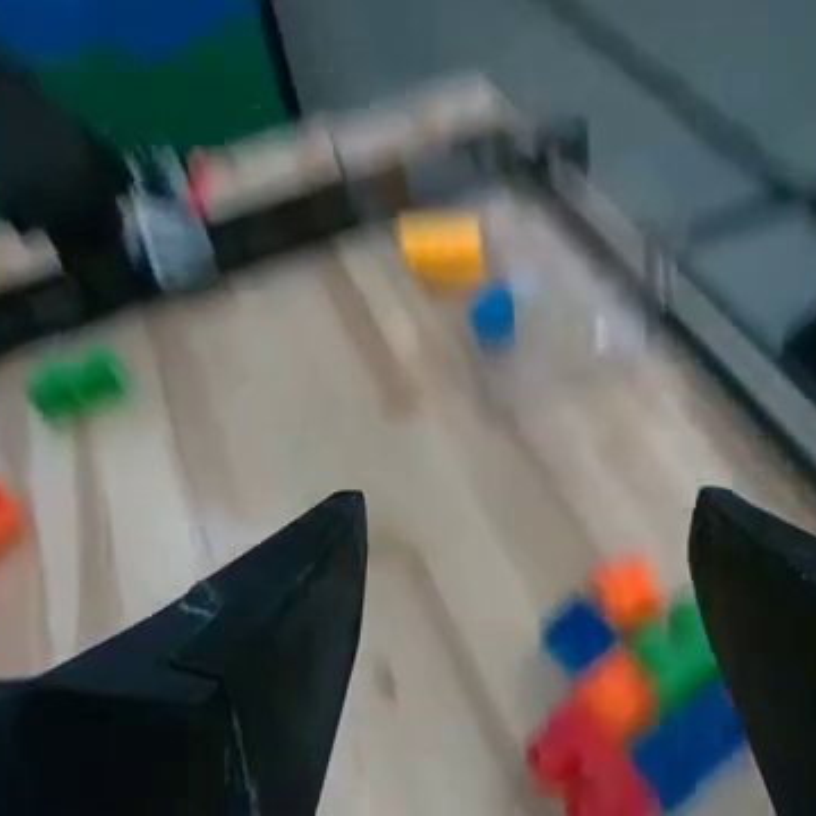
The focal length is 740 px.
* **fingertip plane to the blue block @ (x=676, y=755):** 17.5 cm
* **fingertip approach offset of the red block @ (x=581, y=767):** 17.1 cm
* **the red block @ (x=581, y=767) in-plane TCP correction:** 4.0 cm right, 23.1 cm down
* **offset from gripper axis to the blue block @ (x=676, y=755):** 8.6 cm right, 22.8 cm down
